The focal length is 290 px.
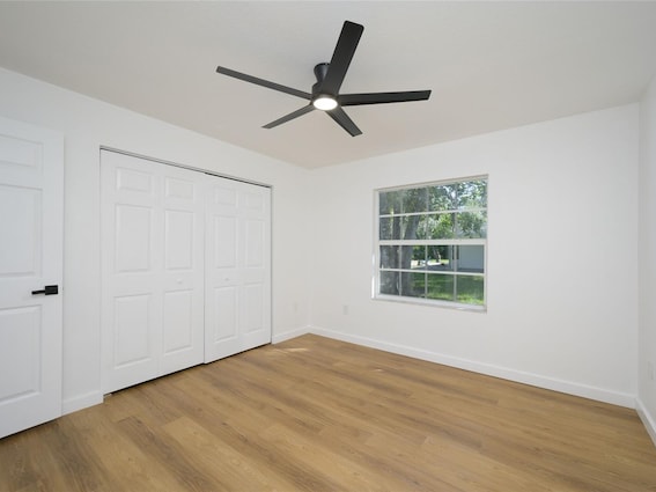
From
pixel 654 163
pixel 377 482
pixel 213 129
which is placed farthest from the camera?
pixel 213 129

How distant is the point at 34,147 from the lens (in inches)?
86.4

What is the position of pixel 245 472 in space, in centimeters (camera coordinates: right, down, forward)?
(-48, 133, 174)

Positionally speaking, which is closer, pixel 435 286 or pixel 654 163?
pixel 654 163

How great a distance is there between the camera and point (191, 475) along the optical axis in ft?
5.66

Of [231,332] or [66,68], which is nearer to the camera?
[66,68]

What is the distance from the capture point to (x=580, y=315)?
2658mm

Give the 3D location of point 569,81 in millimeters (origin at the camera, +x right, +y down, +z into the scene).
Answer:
(1794, -1219, 2158)

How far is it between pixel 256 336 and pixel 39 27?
337cm

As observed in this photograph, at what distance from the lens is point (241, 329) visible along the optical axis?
148 inches

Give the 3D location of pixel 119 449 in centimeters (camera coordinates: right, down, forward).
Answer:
(-136, 133, 195)

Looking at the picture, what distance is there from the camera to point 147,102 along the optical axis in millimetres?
2597

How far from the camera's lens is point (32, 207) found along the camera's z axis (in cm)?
220

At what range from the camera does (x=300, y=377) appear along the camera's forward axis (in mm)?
3029

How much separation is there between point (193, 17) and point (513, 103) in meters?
2.48

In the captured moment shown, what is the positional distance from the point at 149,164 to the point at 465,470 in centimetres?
355

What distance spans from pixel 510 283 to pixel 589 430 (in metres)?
1.31

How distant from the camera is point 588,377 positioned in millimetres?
2613

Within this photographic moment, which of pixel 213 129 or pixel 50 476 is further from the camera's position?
pixel 213 129

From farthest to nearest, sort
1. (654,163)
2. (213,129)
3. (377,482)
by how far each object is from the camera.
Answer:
(213,129), (654,163), (377,482)

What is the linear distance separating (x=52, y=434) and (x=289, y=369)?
190 cm

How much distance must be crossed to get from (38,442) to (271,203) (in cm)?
309

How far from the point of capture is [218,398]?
2.61 m
